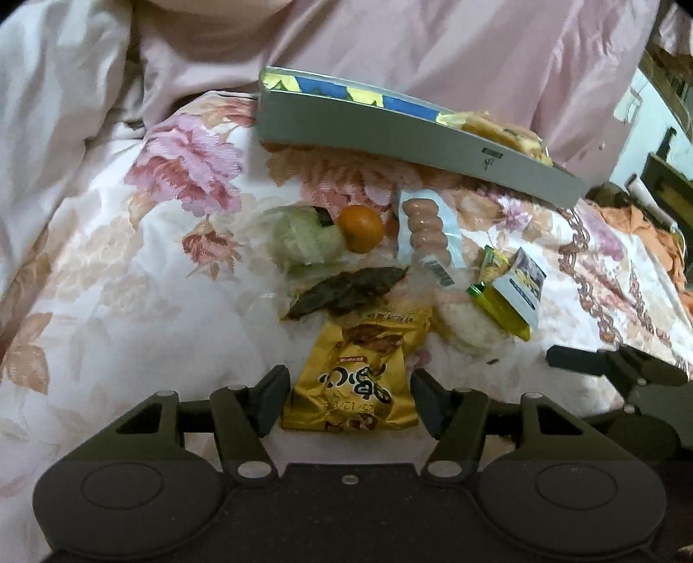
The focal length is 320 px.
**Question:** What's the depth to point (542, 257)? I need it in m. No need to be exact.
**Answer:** 0.33

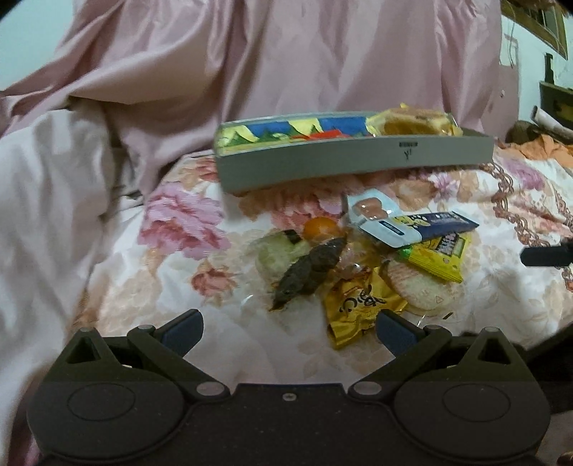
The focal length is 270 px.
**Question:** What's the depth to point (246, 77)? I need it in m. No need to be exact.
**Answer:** 0.46

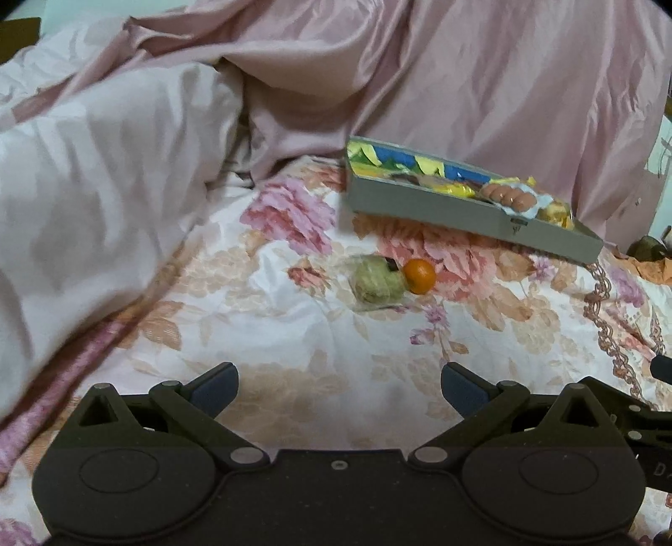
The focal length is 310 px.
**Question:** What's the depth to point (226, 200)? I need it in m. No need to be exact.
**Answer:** 0.37

